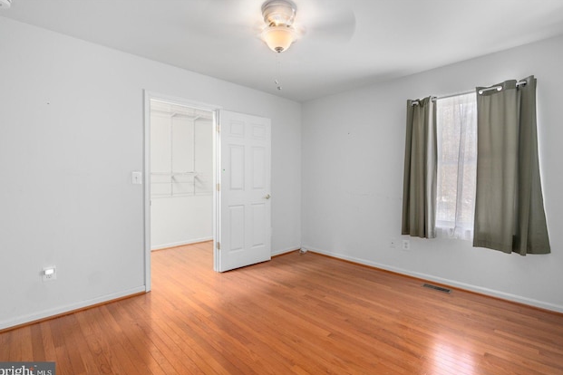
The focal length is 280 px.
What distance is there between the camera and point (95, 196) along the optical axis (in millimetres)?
2778

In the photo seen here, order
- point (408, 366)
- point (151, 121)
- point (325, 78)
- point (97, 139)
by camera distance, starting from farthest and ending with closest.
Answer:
point (151, 121)
point (325, 78)
point (97, 139)
point (408, 366)

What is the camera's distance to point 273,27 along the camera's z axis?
2.22 meters

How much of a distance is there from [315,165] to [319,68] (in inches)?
67.6

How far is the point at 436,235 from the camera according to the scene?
3292 millimetres

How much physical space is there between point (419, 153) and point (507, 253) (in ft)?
4.32

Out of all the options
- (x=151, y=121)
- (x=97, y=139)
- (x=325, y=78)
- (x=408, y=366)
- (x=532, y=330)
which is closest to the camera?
(x=408, y=366)

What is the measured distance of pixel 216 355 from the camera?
6.53ft

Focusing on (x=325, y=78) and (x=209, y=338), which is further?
(x=325, y=78)

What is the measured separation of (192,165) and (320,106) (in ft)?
8.82

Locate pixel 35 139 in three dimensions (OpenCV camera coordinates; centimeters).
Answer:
(-213, -42, 246)

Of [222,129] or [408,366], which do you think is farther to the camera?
[222,129]

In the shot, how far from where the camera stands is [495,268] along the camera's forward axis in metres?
2.92

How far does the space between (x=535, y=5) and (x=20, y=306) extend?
4.73 metres

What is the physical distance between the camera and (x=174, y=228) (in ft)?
17.1

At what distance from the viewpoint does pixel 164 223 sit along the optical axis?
5.09 meters

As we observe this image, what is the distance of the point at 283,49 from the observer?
235 centimetres

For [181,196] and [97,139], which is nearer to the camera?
[97,139]

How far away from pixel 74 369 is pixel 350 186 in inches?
140

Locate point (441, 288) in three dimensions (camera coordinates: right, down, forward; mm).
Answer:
(1829, 1152, 3205)

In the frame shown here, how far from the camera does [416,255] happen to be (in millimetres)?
3535

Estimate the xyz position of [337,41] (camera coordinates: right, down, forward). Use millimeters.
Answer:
(528, -1375, 2654)

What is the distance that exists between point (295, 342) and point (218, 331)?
2.11ft
